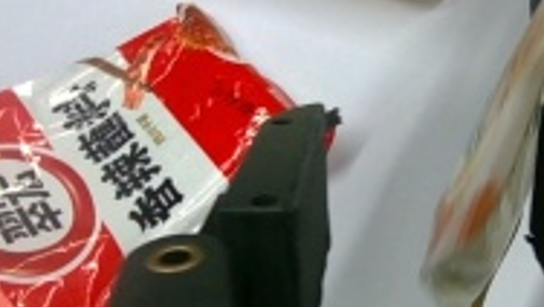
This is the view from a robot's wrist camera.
pixel (157, 56) camera depth: 37.0 cm
pixel (302, 215) depth from viewpoint: 8.6 cm
pixel (354, 62) z-depth: 36.6 cm
nearer the camera, pixel (192, 253) or pixel (76, 140): pixel (192, 253)
pixel (33, 114) distance to camera: 36.8 cm
depth to pixel (166, 140): 33.6 cm
